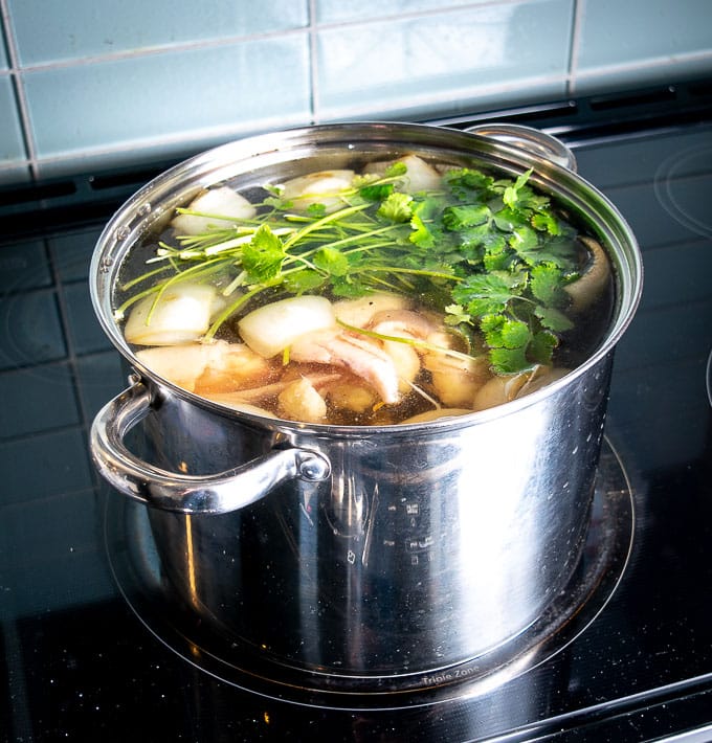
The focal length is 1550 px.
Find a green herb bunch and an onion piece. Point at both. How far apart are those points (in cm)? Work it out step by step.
Green herb bunch: at (401, 253), depth: about 79.9 cm
Onion piece: at (285, 322), depth: about 74.8 cm
Difference across the image: about 6.9 cm
Depth difference = 79.9 - 74.8 = 5.1 cm
Distance = sqrt(difference across the image^2 + depth difference^2) = sqrt(6.9^2 + 5.1^2) = 8.6 cm
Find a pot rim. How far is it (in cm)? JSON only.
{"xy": [353, 137], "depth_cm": 86.3}
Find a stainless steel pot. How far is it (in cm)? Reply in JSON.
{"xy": [359, 492], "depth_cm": 66.3}
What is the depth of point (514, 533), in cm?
70.7
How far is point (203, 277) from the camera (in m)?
0.784
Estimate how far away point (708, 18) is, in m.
1.079
